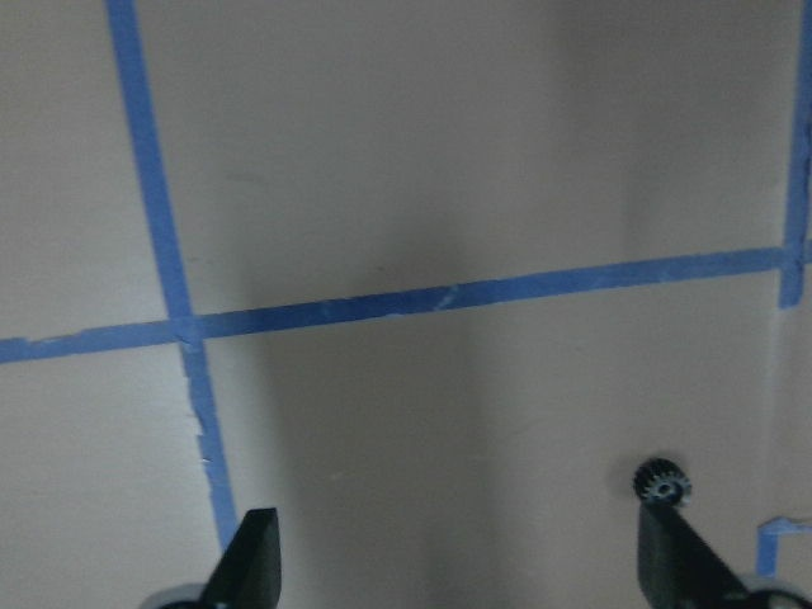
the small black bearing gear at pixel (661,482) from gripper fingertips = 12.6 cm.
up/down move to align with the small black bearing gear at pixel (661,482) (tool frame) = Down: 2.5 cm.
